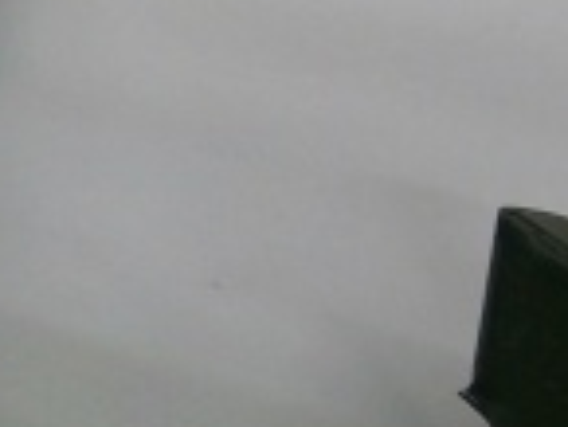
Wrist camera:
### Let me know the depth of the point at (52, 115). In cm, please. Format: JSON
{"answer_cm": 13.9}

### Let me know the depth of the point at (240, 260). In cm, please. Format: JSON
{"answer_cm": 13.1}

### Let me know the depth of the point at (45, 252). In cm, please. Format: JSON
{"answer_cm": 12.7}

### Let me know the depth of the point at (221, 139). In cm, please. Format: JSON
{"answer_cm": 14.1}

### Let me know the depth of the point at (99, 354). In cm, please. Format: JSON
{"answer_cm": 12.1}

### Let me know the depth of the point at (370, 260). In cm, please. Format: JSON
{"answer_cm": 13.4}

